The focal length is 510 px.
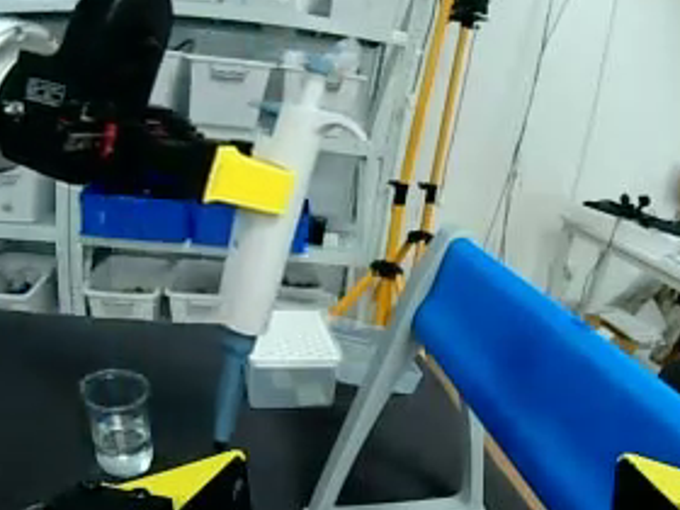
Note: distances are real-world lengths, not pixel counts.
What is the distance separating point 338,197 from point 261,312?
214.0cm

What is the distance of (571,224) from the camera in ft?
7.553

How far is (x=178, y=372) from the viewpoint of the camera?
1.999ft

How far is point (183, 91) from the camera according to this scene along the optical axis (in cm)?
174.2

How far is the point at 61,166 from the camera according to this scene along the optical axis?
0.798 feet

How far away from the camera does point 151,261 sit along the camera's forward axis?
214.2 centimetres

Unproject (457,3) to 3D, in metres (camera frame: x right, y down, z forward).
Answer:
(0.402, -0.947, 1.718)

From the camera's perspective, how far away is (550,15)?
2.304 metres

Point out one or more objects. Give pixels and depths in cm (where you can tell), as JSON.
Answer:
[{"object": "blue bar", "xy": [535, 365], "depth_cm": 21.1}, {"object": "tip box", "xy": [299, 350], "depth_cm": 57.7}, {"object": "beaker", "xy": [115, 418]}]

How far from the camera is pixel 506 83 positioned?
2.380 meters

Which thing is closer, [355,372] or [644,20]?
[355,372]

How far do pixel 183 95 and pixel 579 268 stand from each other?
91.08 inches

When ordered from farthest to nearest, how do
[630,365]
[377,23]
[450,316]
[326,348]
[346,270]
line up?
[346,270] → [377,23] → [326,348] → [450,316] → [630,365]

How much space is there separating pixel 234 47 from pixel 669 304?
2.741m

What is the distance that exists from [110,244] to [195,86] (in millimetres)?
629

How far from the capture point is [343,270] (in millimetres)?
2413

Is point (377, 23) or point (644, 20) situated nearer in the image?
point (377, 23)

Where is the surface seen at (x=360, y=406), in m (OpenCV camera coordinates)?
(0.013, 0.110, 0.362)
